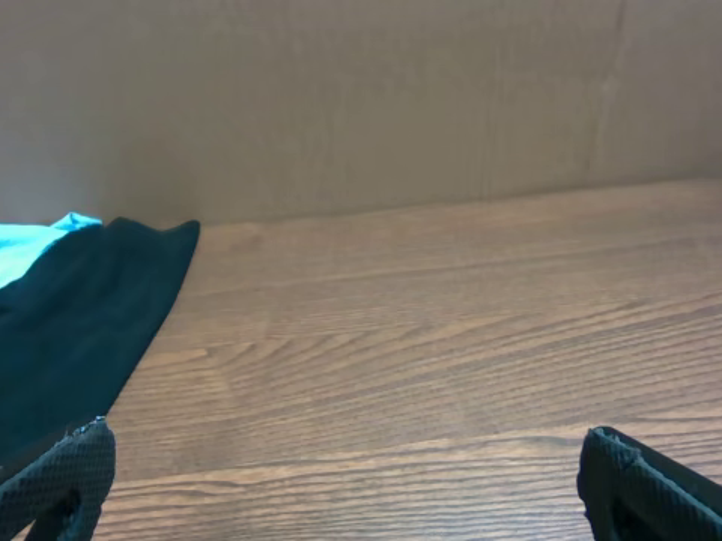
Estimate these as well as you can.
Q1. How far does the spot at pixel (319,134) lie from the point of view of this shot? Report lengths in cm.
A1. 56.7 centimetres from the camera.

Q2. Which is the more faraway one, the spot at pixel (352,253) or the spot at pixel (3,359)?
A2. Looks like the spot at pixel (352,253).

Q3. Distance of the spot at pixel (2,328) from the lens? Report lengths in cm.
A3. The depth is 39.8 centimetres.

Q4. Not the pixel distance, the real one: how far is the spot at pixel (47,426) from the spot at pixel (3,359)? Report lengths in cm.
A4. About 8.9 centimetres, straight-line.

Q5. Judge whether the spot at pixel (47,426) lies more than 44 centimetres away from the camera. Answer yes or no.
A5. no

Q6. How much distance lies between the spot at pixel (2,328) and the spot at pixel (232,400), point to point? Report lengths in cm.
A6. The distance is about 22.0 centimetres.

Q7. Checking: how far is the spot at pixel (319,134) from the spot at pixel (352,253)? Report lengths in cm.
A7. About 15.0 centimetres.

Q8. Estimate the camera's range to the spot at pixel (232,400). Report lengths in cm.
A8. About 34.5 centimetres.

